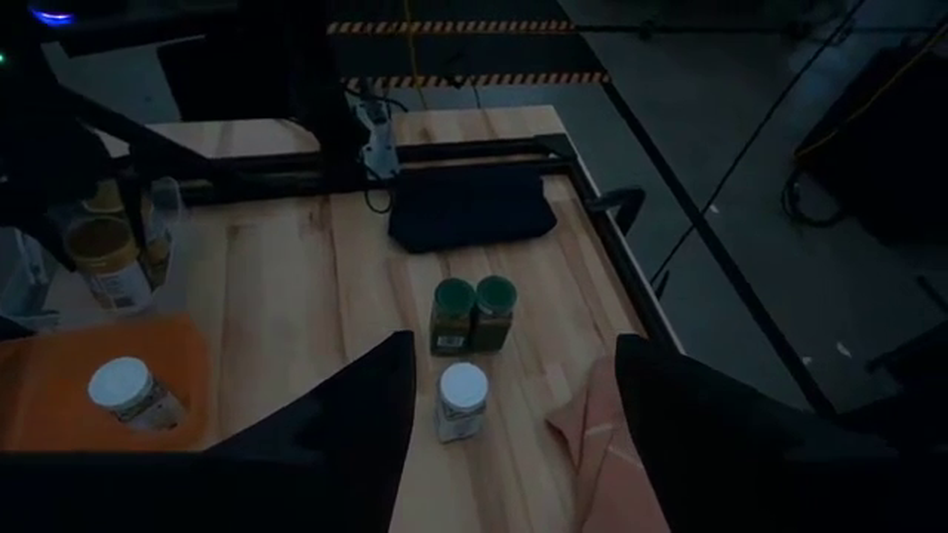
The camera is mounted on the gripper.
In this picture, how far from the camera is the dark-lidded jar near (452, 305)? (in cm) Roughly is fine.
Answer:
51 cm
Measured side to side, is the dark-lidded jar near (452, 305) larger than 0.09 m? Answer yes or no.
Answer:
No
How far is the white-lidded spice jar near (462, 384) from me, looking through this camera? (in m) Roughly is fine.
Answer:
0.46 m
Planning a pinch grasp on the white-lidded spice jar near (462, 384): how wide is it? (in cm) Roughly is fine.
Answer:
4 cm
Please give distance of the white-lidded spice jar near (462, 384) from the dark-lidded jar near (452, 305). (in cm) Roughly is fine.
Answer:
9 cm
